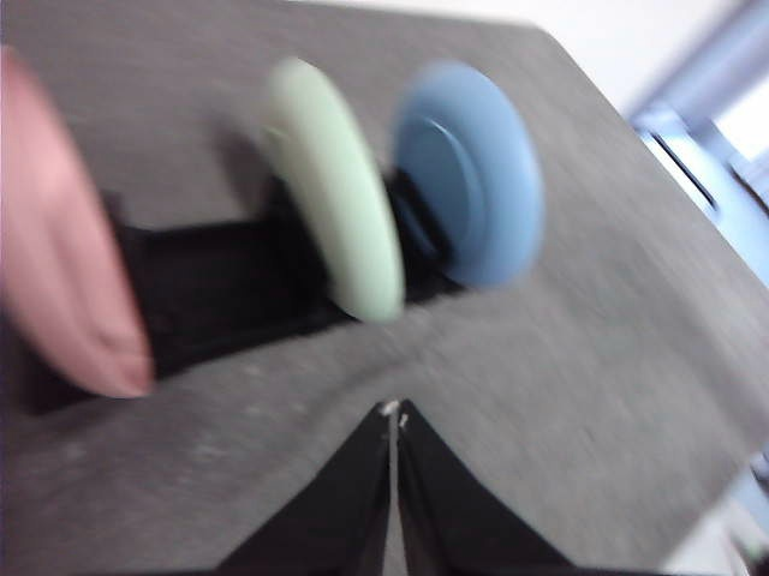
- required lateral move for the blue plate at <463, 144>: right
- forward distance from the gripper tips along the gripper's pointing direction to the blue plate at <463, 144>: 29.7 cm
